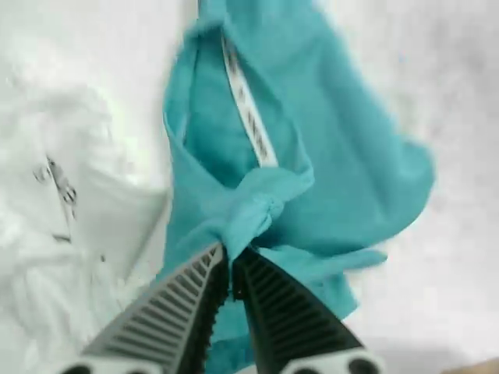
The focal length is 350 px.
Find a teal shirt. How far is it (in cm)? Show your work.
Pixel: (351, 182)
Opposite edges: (165, 122), (431, 183)
Span in the image = √((431 - 165)² + (183 - 122)²) = 273 px
Actual span ≈ 15.5 cm
Depth = focal length · actual span / span in the image = 350 · 15.5 / 273 = 19.9 cm
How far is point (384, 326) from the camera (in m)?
0.23
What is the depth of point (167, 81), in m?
0.23
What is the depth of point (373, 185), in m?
0.19
